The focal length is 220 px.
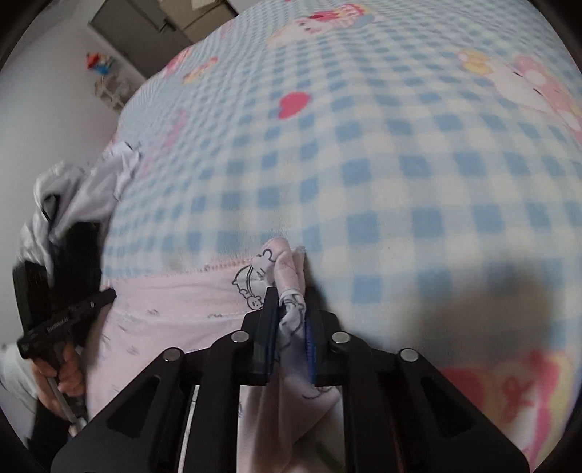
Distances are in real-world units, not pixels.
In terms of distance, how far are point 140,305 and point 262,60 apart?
0.347 metres

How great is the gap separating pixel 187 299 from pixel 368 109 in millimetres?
166

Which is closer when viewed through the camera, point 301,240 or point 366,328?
point 366,328

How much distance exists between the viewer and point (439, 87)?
0.105m

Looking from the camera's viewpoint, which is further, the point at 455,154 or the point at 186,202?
the point at 186,202

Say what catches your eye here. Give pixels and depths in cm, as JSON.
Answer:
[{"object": "checked bed", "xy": [364, 153], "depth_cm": 11.0}]

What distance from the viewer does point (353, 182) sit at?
0.105 meters

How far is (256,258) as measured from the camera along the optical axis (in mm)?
108

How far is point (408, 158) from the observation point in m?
0.097

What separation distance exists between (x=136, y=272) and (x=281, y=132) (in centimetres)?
17.4

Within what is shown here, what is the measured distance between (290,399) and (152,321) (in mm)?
109

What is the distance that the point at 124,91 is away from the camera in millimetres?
1488

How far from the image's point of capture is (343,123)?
0.418ft

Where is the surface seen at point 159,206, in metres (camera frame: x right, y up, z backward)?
(-0.130, 0.031, -0.196)

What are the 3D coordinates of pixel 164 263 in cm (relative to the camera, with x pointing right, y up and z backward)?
(-9.4, -2.0, -15.0)

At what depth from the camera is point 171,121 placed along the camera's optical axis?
32.2 centimetres

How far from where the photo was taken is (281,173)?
132 mm

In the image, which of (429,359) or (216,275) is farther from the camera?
(216,275)
